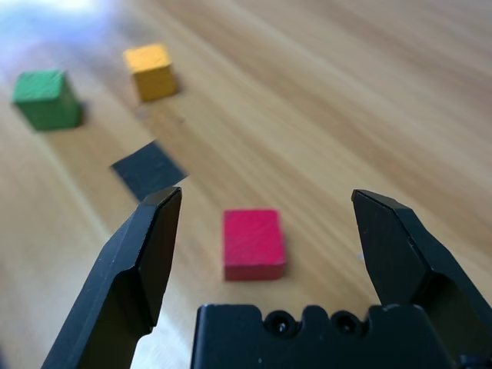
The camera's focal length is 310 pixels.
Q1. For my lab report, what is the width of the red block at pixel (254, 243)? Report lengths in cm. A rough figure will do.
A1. approx. 4 cm

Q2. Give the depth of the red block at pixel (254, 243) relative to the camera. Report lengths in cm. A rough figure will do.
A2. approx. 20 cm

